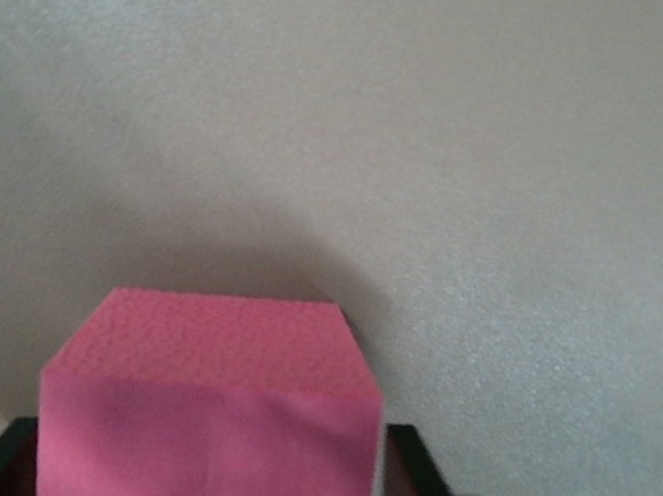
Check the distance from my fingertips to the red block seen at 202,465.
A: 0.028 meters B: 0.013 meters C: 0.137 meters D: 0.062 meters
=> D
